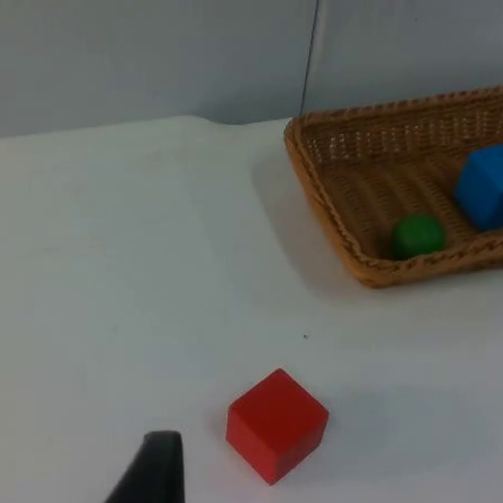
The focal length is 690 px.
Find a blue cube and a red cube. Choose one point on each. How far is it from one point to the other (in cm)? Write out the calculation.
Blue cube: pixel (500, 189), depth ≈ 57.7 cm
Red cube: pixel (276, 421), depth ≈ 45.4 cm
Offset across the image ≈ 25.9 cm
Depth offset = 57.7 - 45.4 = 12.3 cm
Total distance = √(offset across the image² + depth offset²) = √(25.9² + 12.3²) = 28.7 cm
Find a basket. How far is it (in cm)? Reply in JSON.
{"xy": [376, 164], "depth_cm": 66.9}
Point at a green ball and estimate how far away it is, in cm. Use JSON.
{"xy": [417, 235], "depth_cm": 56.3}
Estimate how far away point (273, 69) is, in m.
0.73
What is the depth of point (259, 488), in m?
0.47
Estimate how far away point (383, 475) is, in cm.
48.3
